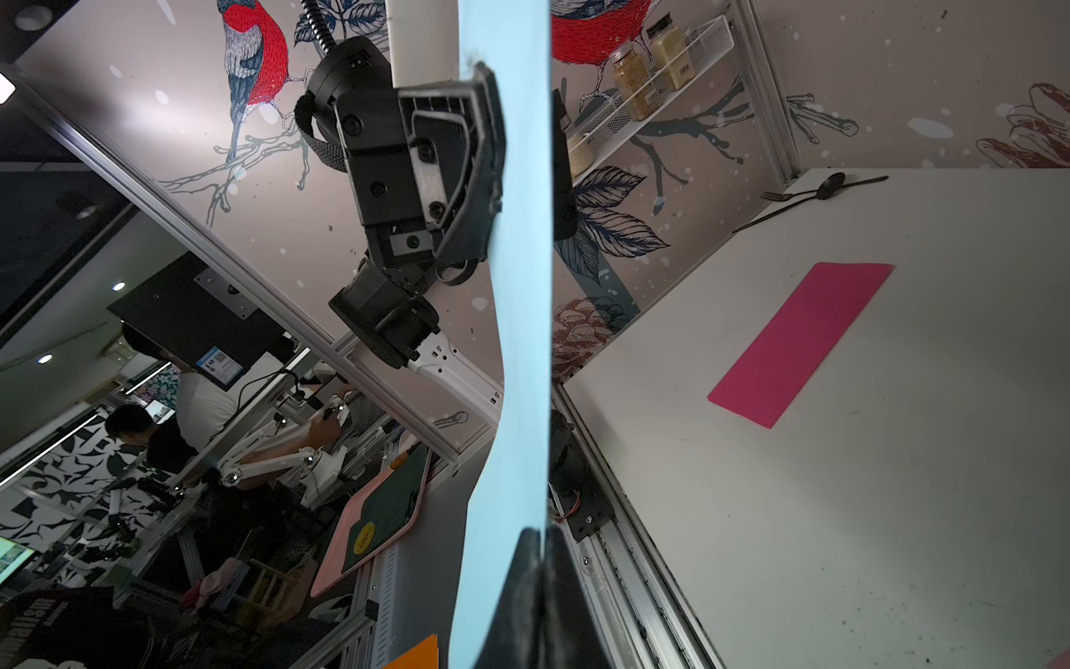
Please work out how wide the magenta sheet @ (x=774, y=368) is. 9.8 cm.
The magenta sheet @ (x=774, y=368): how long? 29.6 cm.
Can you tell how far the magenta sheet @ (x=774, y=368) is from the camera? 54.9 cm.
